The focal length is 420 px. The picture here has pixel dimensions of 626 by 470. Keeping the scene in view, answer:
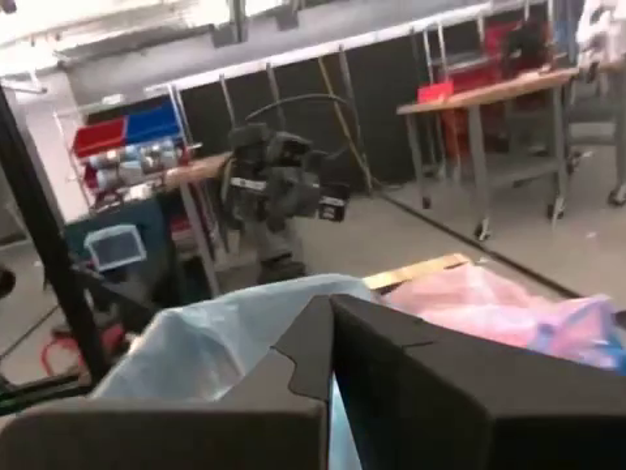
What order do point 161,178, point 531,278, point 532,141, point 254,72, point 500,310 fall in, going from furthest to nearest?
point 254,72 → point 532,141 → point 161,178 → point 531,278 → point 500,310

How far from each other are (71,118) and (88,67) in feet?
2.045

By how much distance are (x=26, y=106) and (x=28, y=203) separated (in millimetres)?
5085

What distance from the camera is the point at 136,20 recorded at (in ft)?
15.410

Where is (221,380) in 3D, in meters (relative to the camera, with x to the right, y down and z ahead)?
(-0.079, 0.123, 0.353)

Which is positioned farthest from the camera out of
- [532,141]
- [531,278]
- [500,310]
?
[532,141]

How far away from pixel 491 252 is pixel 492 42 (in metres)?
2.737

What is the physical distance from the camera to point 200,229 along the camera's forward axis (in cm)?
266.2

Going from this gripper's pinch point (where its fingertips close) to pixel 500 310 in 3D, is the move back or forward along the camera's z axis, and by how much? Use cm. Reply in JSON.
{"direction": "forward", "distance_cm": 38.5}

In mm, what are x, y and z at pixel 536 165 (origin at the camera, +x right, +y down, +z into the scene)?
(1650, -516, 3214)

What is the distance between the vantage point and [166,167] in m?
3.193

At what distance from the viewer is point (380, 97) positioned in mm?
4899

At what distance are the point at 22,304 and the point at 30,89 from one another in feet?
7.922

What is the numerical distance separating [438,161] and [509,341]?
428.5 cm

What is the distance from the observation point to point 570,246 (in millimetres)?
2707

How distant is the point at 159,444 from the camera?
3.6 centimetres

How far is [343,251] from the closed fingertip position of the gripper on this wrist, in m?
3.486

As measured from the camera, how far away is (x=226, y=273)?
2758 millimetres

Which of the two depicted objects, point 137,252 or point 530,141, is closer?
point 137,252

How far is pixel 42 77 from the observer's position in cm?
463.2

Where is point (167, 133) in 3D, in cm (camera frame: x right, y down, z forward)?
(-154.7, -107.0, 439.4)

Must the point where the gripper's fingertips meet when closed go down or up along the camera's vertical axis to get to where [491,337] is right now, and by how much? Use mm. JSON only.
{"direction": "down", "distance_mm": 91}

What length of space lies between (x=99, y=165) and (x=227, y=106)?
2.560m

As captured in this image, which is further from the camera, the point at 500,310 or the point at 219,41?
the point at 219,41

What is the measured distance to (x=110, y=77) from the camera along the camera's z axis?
4771 mm

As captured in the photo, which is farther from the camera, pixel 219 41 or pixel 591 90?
pixel 219 41

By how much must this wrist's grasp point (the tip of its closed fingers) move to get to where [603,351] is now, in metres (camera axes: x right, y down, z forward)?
(0.282, 0.096, 0.321)
